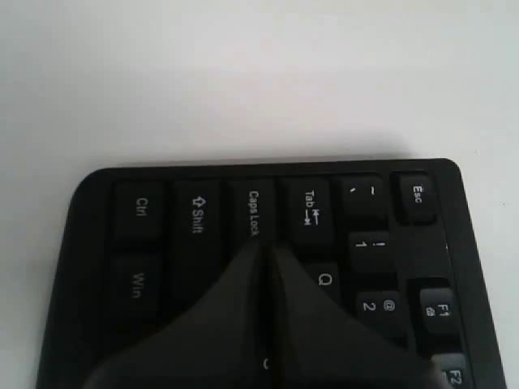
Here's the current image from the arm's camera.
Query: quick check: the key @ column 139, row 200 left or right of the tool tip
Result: Left.
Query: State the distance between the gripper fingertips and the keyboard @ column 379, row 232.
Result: Approximately 4.4 centimetres.
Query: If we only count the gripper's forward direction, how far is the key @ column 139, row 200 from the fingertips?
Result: Approximately 2.2 centimetres.
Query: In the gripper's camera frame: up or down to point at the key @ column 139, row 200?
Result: Up.
